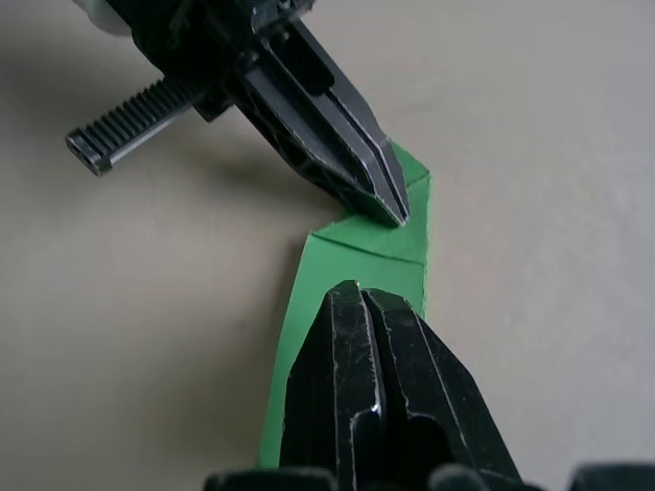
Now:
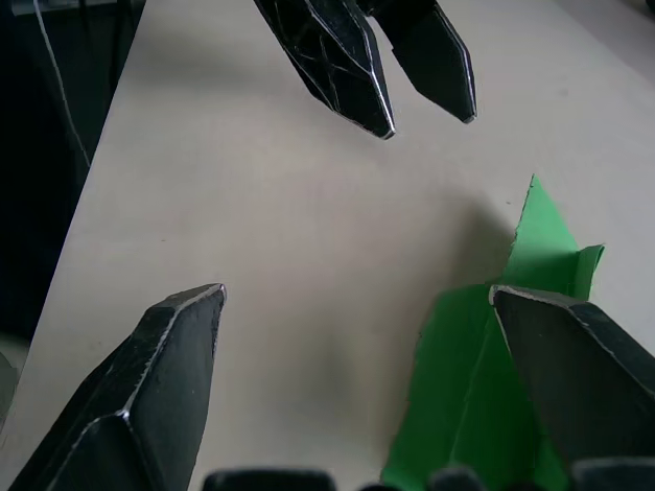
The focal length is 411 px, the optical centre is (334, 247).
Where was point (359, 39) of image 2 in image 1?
moved
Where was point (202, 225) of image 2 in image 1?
[8, 272]
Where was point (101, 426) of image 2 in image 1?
on the gripper
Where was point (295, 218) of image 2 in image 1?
[125, 223]
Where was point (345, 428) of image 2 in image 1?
[223, 458]
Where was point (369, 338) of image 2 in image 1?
[235, 341]
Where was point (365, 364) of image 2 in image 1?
[235, 373]
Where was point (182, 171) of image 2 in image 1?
out of view
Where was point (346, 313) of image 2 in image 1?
[204, 321]
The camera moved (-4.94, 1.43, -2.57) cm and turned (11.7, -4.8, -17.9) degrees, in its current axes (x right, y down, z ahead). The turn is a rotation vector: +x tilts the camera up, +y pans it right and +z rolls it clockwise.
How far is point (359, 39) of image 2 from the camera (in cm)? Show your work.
Match in image 1: it moved, so can't triangulate
Depth by eye ~ 13.5 cm
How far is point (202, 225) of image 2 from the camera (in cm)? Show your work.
Match in image 1: (8, 272)
Lens distortion: too large to triangulate
Depth by eye ~ 18.0 cm
